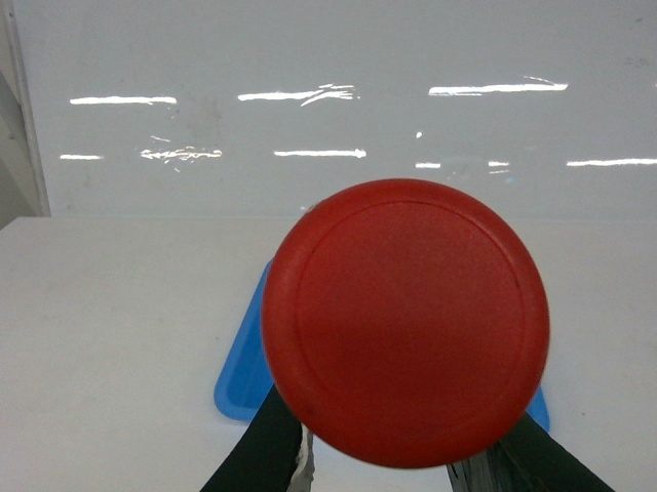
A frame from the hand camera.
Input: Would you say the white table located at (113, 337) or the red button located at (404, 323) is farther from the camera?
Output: the white table
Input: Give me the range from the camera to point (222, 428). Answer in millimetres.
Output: 420 millimetres
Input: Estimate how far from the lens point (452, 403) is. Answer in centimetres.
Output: 6.0 centimetres
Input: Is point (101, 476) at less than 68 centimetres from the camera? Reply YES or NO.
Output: YES
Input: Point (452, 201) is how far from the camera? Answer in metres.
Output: 0.065 metres
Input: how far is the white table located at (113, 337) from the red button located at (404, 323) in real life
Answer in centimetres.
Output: 57.2 centimetres
